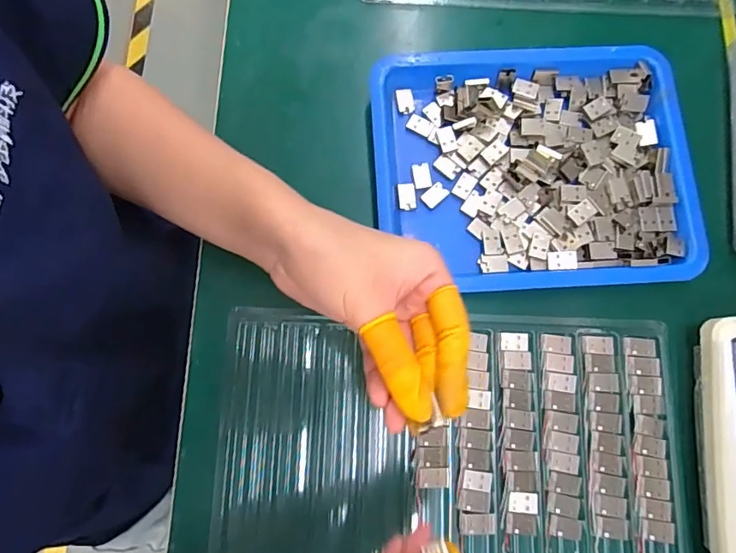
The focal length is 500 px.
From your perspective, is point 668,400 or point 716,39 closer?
point 668,400

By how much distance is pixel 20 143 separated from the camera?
0.698 ft

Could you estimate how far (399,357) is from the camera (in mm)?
234

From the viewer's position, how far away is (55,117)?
0.800 feet

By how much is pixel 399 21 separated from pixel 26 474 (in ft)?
1.236

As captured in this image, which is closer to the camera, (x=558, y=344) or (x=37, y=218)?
(x=37, y=218)

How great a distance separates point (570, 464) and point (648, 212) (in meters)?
0.176

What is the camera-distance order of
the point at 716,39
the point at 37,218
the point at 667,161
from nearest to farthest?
1. the point at 37,218
2. the point at 667,161
3. the point at 716,39

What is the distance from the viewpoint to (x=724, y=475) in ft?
0.972

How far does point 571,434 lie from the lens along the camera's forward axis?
0.319 m

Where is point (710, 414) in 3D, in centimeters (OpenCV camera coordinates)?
(21.1, 8.4, 30.4)

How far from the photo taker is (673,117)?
0.351 meters

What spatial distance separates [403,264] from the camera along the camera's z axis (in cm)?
25.4

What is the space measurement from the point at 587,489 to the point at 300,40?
372 mm

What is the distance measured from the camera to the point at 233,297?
33.9 cm

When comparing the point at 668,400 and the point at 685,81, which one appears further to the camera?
the point at 685,81

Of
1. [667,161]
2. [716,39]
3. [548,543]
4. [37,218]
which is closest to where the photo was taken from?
[37,218]

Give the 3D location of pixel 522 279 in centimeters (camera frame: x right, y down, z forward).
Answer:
(10.1, 0.2, 32.2)

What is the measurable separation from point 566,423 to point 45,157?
326 mm

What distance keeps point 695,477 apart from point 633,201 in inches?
7.05

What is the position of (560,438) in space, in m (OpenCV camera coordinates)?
(0.123, 0.103, 0.318)

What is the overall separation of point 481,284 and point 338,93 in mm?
180

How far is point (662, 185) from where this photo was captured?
33.5 cm
